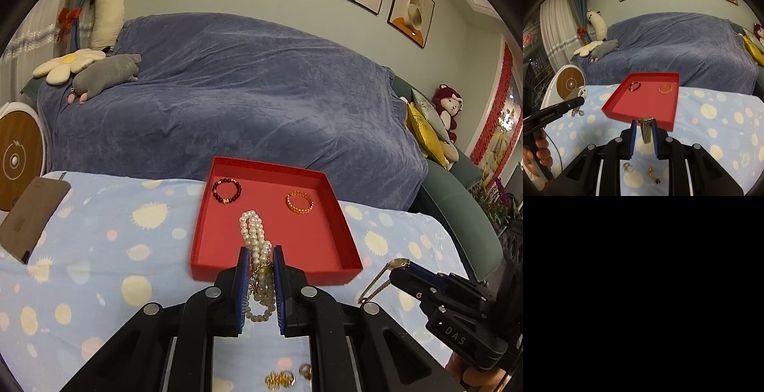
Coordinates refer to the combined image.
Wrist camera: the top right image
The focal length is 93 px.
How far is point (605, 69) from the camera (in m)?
0.965
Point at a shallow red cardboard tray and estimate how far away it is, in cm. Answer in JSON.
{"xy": [667, 123], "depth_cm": 21.4}
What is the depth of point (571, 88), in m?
0.933
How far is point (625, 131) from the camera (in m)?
0.093
